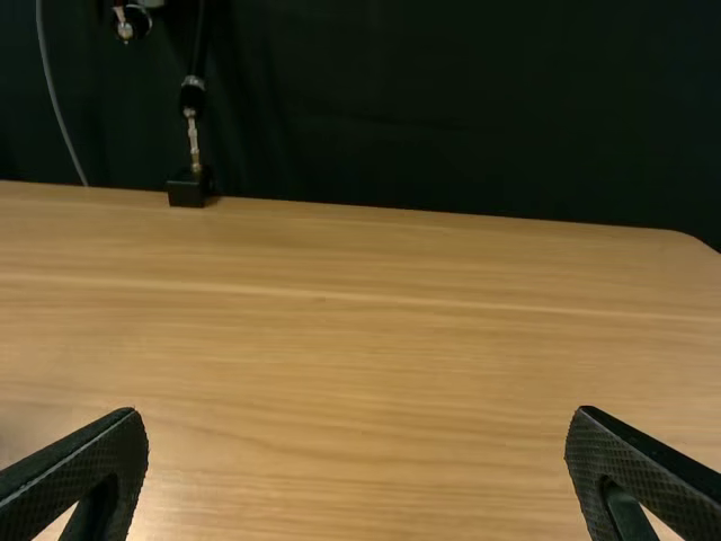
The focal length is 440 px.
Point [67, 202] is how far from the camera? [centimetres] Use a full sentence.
Seen from the camera, point [67, 202] lies at a depth of 56.8 centimetres.

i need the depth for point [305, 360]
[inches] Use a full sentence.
Point [305, 360] sits 13.4 inches from the camera.

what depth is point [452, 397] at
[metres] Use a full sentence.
In camera coordinates, point [452, 397] has a depth of 0.316 metres.

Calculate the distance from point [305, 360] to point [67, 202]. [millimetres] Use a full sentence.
The estimated distance from point [67, 202] to point [305, 360] is 438 millimetres.

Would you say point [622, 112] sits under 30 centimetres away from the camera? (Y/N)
N

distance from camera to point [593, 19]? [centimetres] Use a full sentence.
Point [593, 19] has a depth from the camera of 59.0 centimetres.

